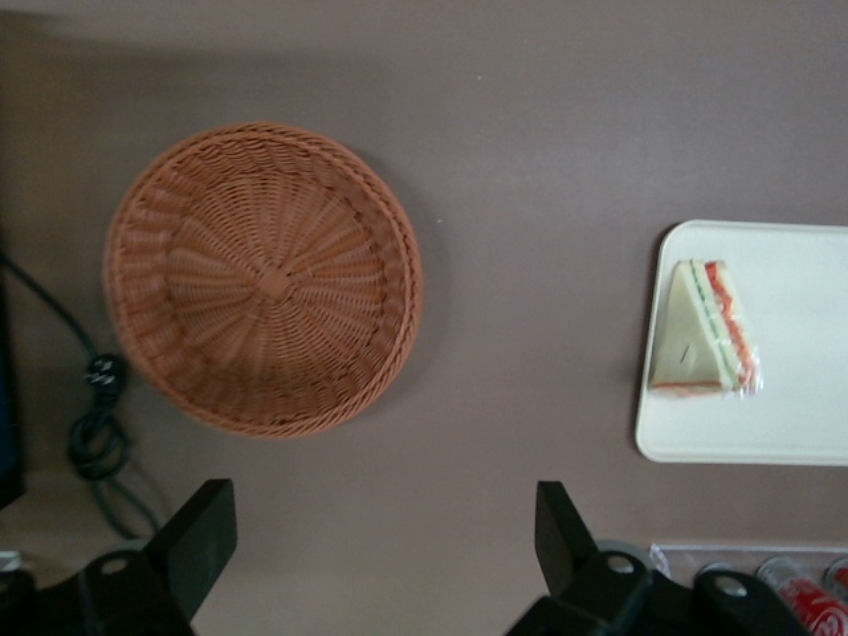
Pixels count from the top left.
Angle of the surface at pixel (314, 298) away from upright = 90°
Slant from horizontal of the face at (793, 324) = 0°
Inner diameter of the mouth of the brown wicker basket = 27.5 cm
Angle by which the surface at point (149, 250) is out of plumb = 37°
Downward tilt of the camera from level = 79°
